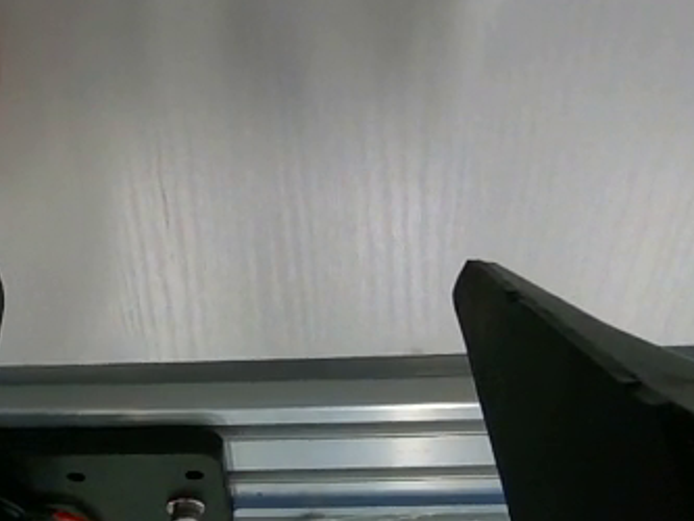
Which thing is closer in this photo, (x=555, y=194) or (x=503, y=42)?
(x=503, y=42)

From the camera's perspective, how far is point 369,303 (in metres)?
0.23

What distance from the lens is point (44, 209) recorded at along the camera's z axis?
0.644 feet

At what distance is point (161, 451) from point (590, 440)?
0.19 meters

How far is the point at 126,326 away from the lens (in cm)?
23.3

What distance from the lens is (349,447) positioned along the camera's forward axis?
0.938 feet

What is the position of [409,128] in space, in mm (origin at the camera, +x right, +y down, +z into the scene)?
(14, -30, 187)

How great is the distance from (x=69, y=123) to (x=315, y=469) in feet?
0.55

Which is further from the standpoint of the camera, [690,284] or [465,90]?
[690,284]

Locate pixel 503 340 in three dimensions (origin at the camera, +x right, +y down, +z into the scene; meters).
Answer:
(0.024, 0.012, 0.135)

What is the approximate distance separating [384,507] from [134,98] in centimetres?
19.9

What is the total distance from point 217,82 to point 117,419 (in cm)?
14.1

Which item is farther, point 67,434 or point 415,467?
point 415,467

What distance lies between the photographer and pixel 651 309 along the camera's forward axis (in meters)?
0.24

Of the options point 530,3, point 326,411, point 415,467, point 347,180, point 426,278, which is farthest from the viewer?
point 415,467

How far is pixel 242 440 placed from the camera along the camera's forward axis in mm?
280

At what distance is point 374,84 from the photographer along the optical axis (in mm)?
177

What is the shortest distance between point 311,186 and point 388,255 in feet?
0.11

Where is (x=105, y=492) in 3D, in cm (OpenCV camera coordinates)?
(-8.6, 8.3, 28.9)

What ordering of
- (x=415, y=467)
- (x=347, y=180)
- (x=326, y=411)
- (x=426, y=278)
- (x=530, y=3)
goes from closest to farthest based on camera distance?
1. (x=530, y=3)
2. (x=347, y=180)
3. (x=426, y=278)
4. (x=326, y=411)
5. (x=415, y=467)

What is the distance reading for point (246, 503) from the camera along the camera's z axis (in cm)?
30.8

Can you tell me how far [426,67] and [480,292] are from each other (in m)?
0.06

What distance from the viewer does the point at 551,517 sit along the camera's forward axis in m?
0.12
